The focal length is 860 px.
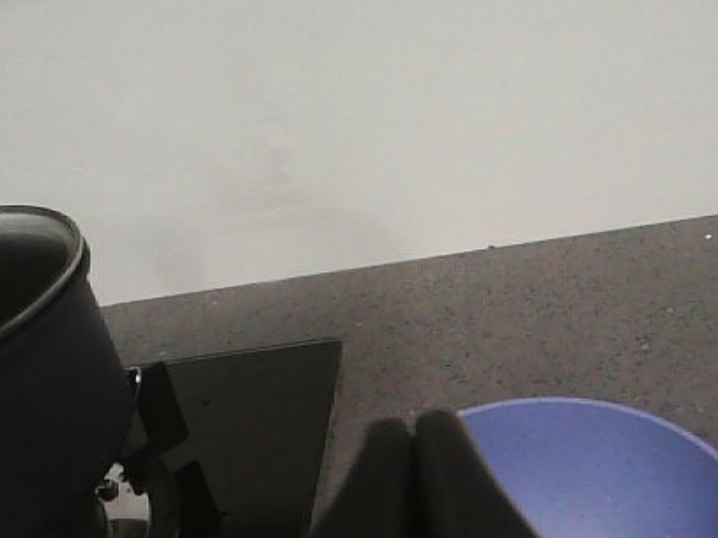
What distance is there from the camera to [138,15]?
0.57m

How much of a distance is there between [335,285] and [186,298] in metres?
0.11

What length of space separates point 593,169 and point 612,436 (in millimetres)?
311

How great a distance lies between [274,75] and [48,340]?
294 mm

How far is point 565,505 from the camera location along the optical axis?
0.36m

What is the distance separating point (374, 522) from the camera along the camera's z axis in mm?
85

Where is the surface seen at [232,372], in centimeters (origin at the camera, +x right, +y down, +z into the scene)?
(-7.7, 6.3, 54.1)

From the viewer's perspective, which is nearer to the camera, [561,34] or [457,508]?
[457,508]

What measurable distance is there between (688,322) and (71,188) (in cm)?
42.3

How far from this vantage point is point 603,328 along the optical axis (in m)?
0.51

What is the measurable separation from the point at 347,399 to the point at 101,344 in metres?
0.17

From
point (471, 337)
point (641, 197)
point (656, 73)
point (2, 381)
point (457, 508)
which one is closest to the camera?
point (457, 508)

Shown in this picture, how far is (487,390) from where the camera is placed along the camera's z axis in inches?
18.92

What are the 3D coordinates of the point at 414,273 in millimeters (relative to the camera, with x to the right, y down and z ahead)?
(40, 3, 614)

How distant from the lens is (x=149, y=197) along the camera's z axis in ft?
2.06

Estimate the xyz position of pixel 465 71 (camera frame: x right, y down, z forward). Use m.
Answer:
(0.072, -0.133, 0.576)

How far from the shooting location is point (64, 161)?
0.61 metres

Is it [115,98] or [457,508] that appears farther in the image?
[115,98]

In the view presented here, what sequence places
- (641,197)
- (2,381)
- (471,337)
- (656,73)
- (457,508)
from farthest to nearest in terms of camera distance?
(641,197) → (656,73) → (471,337) → (2,381) → (457,508)

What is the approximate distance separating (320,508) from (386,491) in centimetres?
34.6

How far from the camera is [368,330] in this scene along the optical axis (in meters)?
0.56

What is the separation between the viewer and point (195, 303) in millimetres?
644

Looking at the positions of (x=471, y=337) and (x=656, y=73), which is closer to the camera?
(x=471, y=337)
